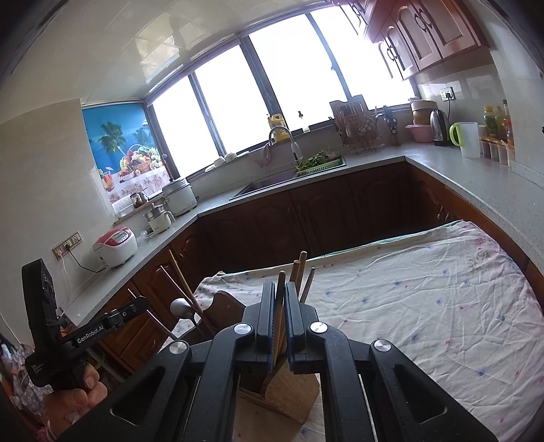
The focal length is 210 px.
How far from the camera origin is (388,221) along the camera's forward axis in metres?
1.13

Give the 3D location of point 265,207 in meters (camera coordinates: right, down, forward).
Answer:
(-0.067, -0.160, 1.301)

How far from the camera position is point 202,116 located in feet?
5.98

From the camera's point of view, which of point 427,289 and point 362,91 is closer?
point 427,289

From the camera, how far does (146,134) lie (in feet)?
5.94

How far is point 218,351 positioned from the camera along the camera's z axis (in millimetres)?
63

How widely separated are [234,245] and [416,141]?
155.0 cm

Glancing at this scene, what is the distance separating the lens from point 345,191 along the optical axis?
3.681ft

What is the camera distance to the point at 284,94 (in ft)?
5.12

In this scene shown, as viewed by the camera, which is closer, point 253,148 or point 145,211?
point 145,211

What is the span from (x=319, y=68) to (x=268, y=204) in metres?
1.32

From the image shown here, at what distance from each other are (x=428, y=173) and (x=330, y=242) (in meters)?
0.75

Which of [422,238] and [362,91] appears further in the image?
[362,91]

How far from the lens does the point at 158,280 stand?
1052mm

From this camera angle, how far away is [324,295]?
39.6cm

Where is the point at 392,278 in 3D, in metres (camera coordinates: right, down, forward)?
(0.225, 0.088, 0.355)

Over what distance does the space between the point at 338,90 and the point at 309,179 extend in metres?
1.01

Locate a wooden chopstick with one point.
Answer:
[279, 306]
